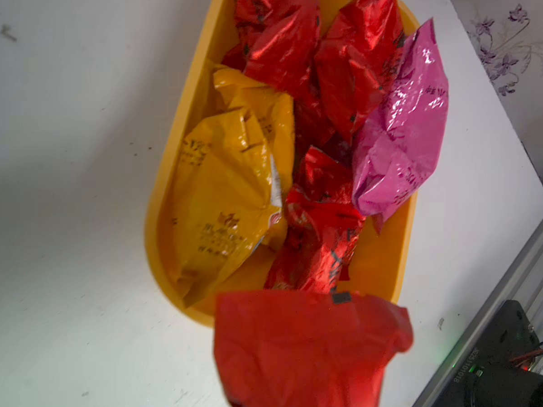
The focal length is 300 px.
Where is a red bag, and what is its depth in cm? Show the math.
Position in the image: (357, 58)
Endpoints: (327, 32), (396, 73)
Apparent size = √((396 − 327)² + (73 − 32)²) = 80 px
True size ≈ 4.7 cm
Distance from the camera = focal length × true size / apparent size = 300 × 4.7 / 80 = 17.6 cm
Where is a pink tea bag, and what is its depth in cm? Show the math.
Position in the image: (399, 139)
Endpoints: (362, 214), (442, 64)
Apparent size = √((442 − 362)² + (214 − 64)²) = 170 px
True size ≈ 10.7 cm
Distance from the camera = focal length × true size / apparent size = 300 × 10.7 / 170 = 18.9 cm
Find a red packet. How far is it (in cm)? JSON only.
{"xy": [327, 222], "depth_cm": 19.0}
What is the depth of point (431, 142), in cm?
20.7
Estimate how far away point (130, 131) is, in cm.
21.0
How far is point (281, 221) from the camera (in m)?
0.206
